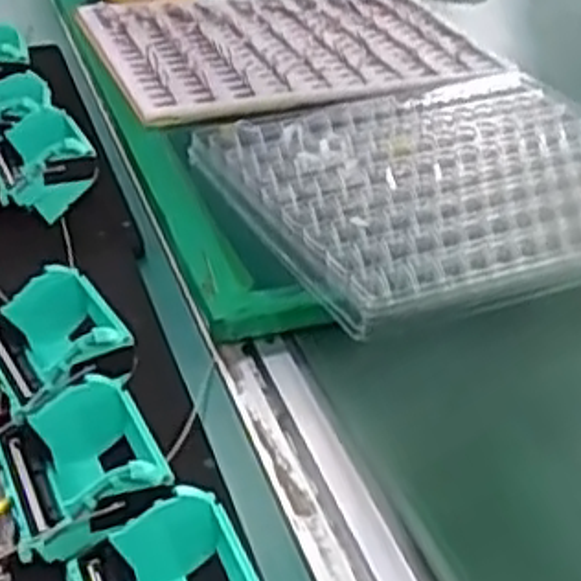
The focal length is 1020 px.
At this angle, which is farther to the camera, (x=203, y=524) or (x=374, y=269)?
(x=374, y=269)

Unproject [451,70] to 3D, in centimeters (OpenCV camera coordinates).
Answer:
(13.6, -18.5, 85.6)

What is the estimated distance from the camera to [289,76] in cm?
84.7

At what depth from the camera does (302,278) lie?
1.895ft

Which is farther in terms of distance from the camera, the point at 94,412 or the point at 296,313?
the point at 296,313

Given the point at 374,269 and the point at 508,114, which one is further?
the point at 508,114

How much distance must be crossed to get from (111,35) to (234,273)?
1.409ft

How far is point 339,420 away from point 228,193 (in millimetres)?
196

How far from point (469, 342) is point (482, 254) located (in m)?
0.06

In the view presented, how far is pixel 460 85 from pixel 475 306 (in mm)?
308

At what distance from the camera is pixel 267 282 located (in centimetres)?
57.9

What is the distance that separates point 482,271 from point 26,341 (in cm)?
25.1

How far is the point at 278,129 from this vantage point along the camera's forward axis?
724mm

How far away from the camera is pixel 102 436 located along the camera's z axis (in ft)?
1.49

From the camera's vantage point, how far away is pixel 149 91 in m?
0.80

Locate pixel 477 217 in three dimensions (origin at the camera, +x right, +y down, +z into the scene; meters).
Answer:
(0.114, -0.044, 0.625)

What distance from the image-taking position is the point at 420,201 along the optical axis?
0.64 meters

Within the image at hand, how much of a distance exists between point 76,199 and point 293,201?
5.62 inches

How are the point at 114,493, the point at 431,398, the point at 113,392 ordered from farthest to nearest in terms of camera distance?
the point at 431,398, the point at 113,392, the point at 114,493

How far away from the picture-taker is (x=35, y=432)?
0.44m

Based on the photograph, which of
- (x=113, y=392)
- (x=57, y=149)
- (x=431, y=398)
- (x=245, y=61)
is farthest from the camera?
(x=245, y=61)

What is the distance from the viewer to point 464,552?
1.837 ft

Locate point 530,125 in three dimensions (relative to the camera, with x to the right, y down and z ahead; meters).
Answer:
(0.174, -0.119, 0.737)
